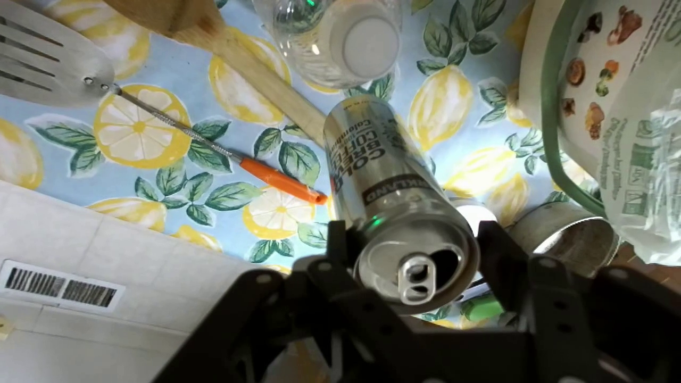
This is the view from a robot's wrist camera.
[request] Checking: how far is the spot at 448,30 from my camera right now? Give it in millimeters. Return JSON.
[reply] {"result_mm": 366}
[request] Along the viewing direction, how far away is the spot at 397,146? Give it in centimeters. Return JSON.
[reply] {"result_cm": 18.8}
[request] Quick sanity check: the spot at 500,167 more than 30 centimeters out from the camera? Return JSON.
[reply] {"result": true}
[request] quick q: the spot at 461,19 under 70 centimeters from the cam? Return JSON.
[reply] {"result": true}
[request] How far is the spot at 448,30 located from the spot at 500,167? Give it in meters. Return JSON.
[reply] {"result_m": 0.195}
